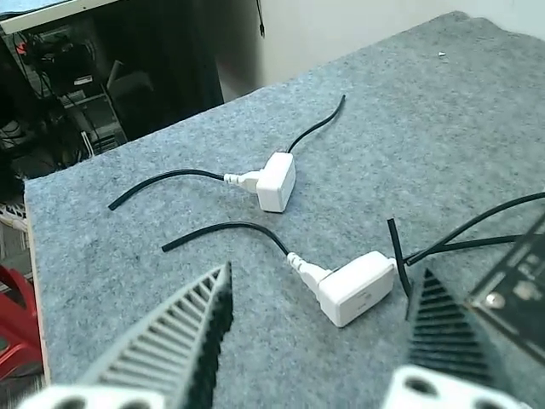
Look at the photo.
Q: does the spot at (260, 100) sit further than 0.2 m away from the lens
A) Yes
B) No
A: A)
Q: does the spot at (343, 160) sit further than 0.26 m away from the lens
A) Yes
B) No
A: A)
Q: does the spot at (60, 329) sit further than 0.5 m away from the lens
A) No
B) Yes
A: A)
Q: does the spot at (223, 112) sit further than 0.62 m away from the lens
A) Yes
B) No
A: B)
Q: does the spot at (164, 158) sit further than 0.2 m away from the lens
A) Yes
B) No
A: A)
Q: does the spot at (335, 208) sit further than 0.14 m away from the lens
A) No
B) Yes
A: B)
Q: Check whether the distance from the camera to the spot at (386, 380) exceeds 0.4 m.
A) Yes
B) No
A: B)
